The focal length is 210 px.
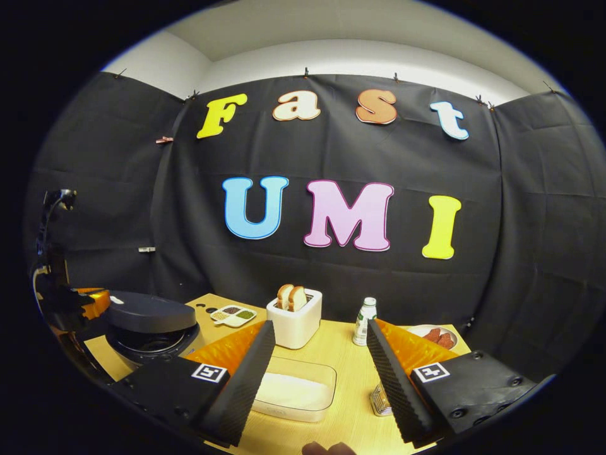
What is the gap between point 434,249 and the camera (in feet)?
2.589

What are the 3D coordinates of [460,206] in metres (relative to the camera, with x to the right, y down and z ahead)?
(0.751, -0.121, 0.756)

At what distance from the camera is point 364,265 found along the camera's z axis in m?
0.859

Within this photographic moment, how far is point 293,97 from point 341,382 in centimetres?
141.9

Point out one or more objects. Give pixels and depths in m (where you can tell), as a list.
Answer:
- rice cooker (150, 325)
- small bottle (362, 319): 0.572 m
- toaster (295, 325): 0.534 m
- wooden tabletop (352, 360): 0.496 m

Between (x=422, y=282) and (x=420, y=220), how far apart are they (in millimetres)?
336

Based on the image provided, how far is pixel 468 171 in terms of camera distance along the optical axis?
0.741 metres

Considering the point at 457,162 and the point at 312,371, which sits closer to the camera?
the point at 312,371

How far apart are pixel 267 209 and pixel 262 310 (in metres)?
0.523

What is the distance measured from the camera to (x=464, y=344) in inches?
16.93

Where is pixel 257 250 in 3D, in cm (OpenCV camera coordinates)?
(-21.8, 12.4, 95.2)

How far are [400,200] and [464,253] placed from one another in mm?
455

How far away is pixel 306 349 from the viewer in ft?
1.847

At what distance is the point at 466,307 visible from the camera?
28.81 inches

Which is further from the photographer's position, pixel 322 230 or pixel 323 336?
pixel 322 230

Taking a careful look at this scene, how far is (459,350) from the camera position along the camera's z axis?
41.1cm

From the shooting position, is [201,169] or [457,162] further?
[201,169]

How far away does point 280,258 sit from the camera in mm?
932
